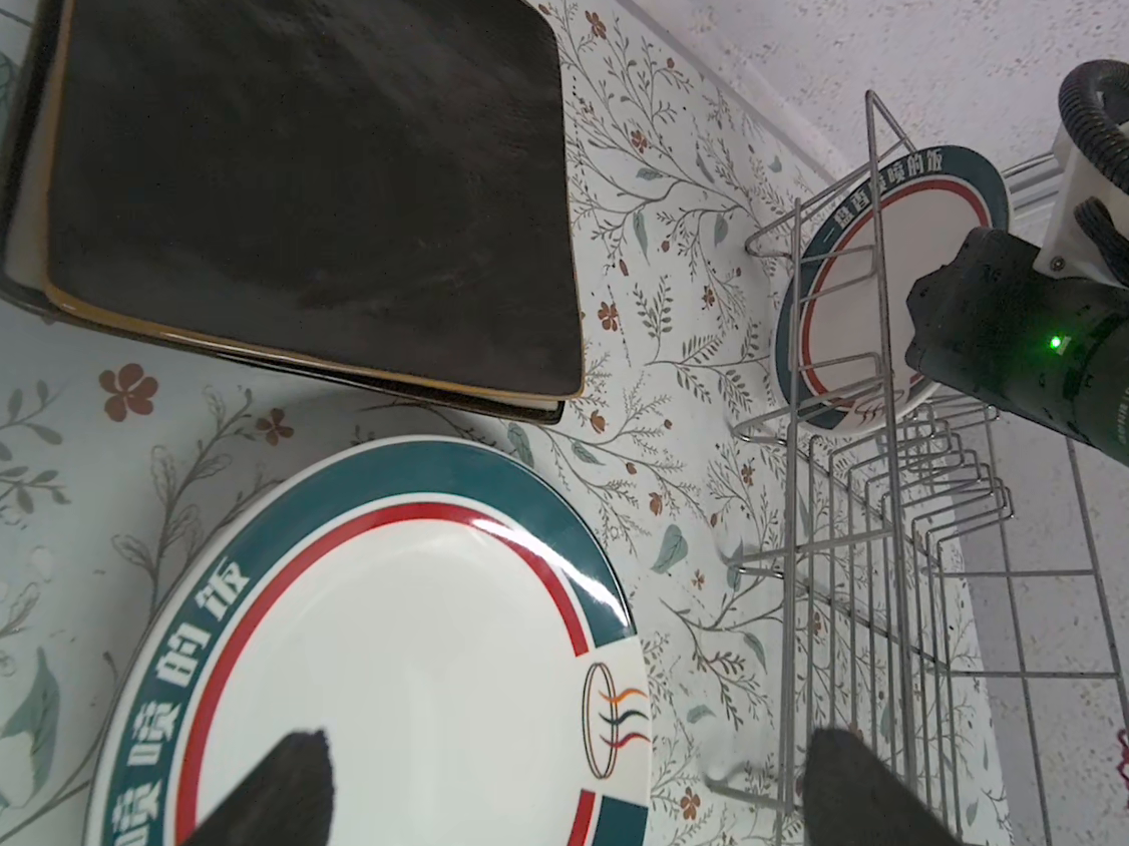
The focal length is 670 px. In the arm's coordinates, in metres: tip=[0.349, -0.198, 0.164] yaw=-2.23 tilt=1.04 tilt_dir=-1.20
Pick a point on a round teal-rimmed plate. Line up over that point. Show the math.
Round teal-rimmed plate: pixel (408, 615)
Where the gripper would land: (222, 715)
Gap right in the picture: about 0.066 m
Gap up in the picture: about 0.029 m
Picture right, in the arm's axes = (cos(yaw), sin(yaw)) = (cos(-2.23), sin(-2.23)) = (-0.612, -0.790)
Picture up, in the arm's axes = (-sin(yaw), cos(yaw)) = (0.790, -0.612)
Move = gap right * picture right + gap up * picture up = 0.066 * (-0.612, -0.790) + 0.029 * (0.790, -0.612) = (-0.017, -0.070) m
Goal = tip + move = (0.349, -0.198) + (-0.017, -0.070) = (0.332, -0.268) m
Distance to move = sqrt((-0.017)^2 + (-0.070)^2) = 0.072 m
Lined up before moving (within 0.02 m)? 0.072 >= 0.02, so no
